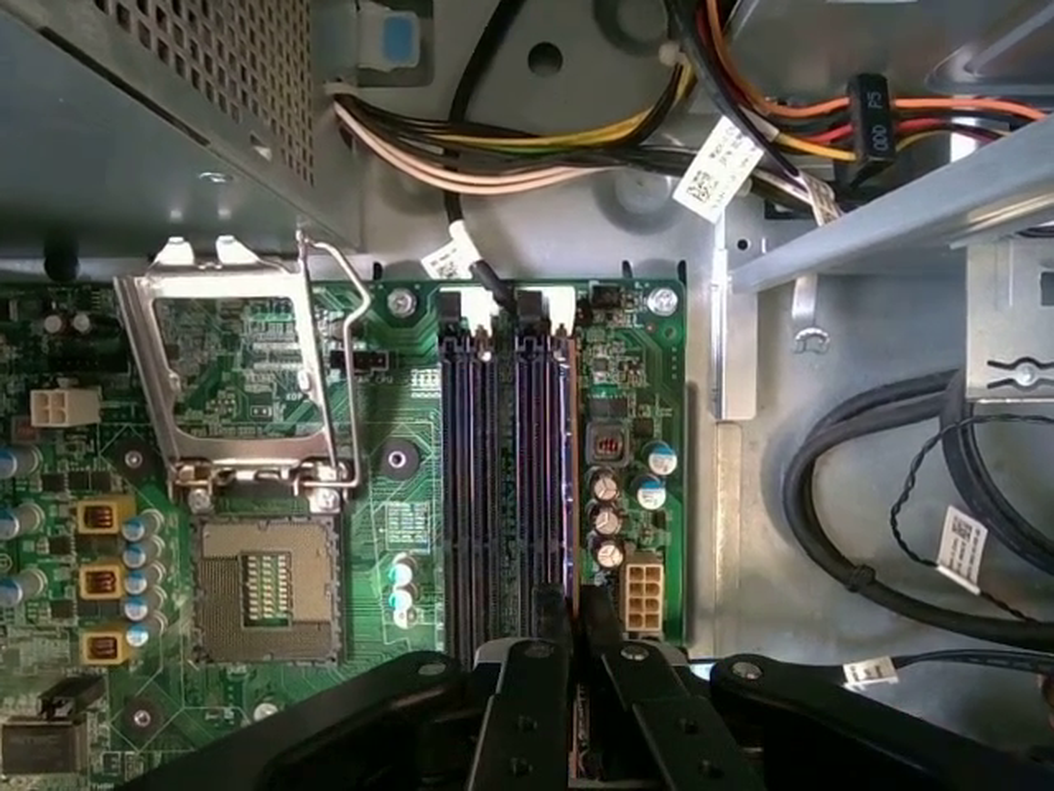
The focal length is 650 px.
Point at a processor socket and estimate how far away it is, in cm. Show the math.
Location: (265, 584)
Endpoints: (267, 519), (267, 661)
Apparent size = 661 - 519 = 142 px
True size ~ 4.0 cm
Depth = focal length * true size / apparent size = 650 * 4.0 / 142 = 18.3 cm
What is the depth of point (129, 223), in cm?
14.5
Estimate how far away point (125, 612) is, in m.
0.176
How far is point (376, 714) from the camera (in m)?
0.091
